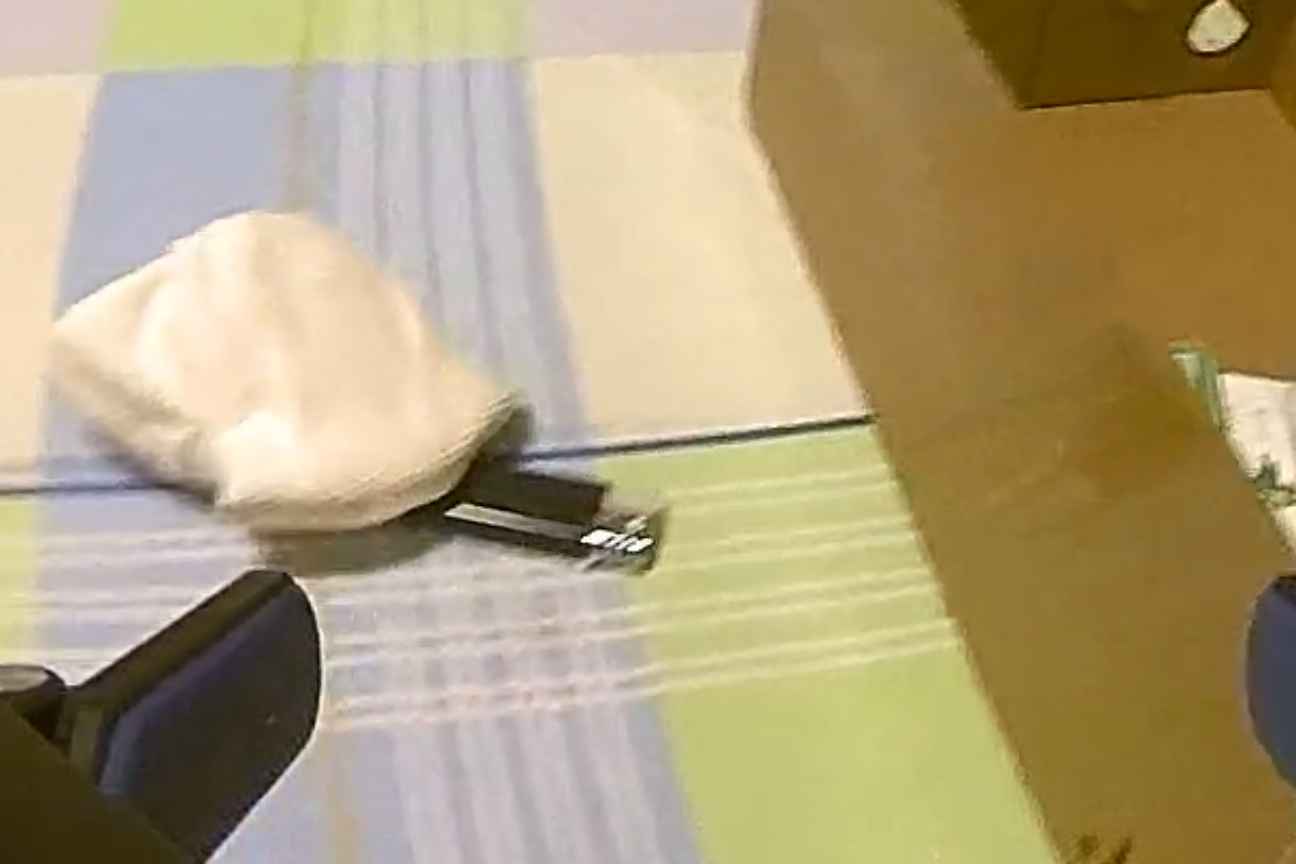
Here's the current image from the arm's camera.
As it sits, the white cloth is 5.1 centimetres tall.
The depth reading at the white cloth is 36.3 centimetres.
